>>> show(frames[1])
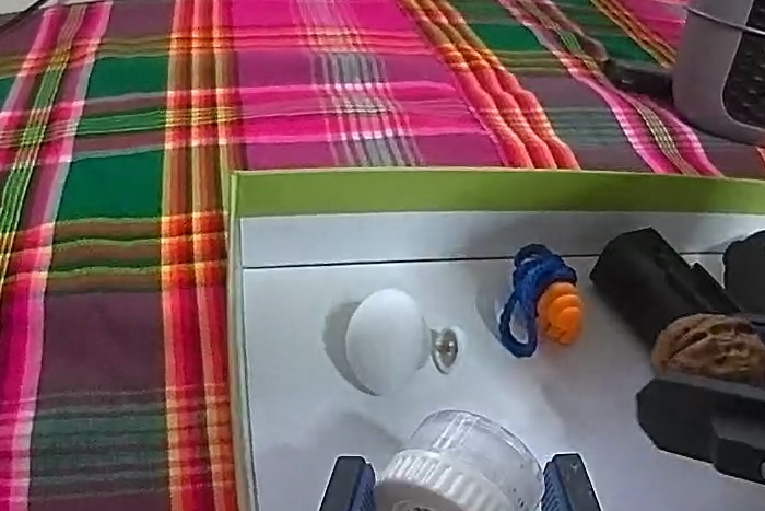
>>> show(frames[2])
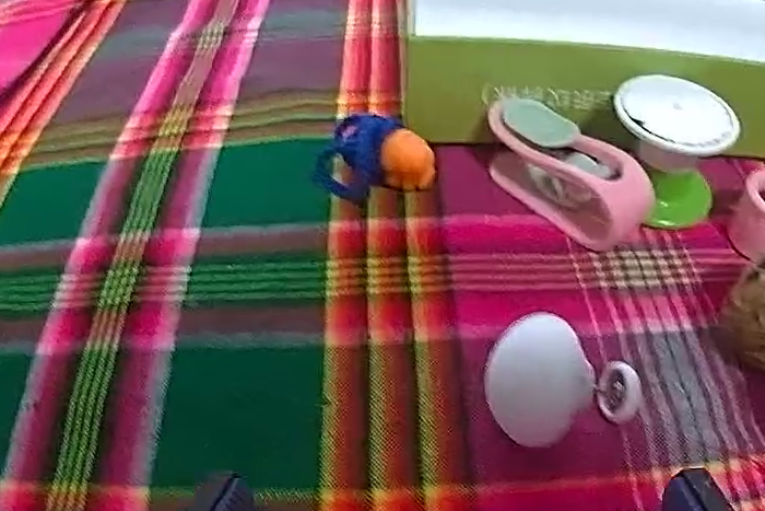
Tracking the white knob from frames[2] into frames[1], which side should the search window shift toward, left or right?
Left.
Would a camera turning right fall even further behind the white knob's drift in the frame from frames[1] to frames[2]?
No.
